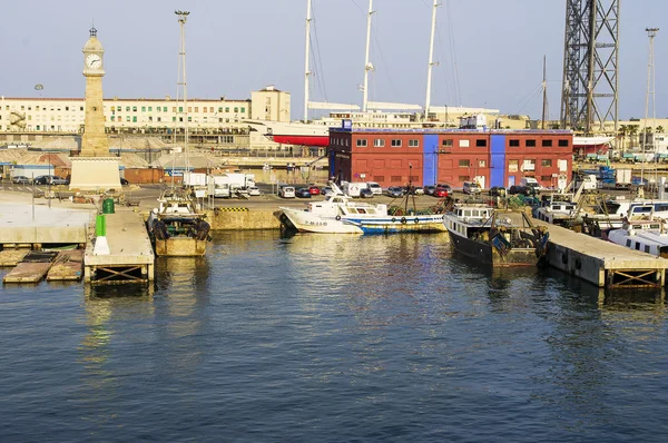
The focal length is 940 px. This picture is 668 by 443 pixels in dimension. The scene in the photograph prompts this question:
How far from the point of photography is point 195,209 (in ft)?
215

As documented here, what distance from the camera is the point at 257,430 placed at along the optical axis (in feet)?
95.7

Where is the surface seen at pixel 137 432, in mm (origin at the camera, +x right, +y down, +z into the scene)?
(-6008, 6450, 28891)

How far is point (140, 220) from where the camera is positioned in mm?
66812

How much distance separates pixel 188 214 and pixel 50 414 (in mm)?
33613

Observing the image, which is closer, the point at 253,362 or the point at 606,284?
the point at 253,362

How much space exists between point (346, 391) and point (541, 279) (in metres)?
24.6

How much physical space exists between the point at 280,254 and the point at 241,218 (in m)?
13.5

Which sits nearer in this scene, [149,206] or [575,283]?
[575,283]

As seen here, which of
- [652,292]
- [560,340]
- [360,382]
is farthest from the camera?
[652,292]

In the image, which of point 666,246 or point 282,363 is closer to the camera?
point 282,363

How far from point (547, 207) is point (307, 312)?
35.8 meters

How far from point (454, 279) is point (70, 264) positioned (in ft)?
71.5

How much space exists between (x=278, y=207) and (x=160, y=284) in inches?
1121

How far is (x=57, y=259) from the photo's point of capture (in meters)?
55.2

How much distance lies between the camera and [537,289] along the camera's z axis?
51375 mm

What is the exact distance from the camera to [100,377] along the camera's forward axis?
111 feet

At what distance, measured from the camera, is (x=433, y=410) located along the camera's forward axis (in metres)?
31.1

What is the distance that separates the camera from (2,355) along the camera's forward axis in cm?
3638

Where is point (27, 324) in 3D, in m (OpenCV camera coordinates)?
(-13.29, 4.46, 40.94)

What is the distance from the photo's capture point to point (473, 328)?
41.9 m

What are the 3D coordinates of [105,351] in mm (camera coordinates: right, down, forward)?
(-8996, 5100, 37156)

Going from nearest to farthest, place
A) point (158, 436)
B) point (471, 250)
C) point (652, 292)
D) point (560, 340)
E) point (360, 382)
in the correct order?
point (158, 436) → point (360, 382) → point (560, 340) → point (652, 292) → point (471, 250)
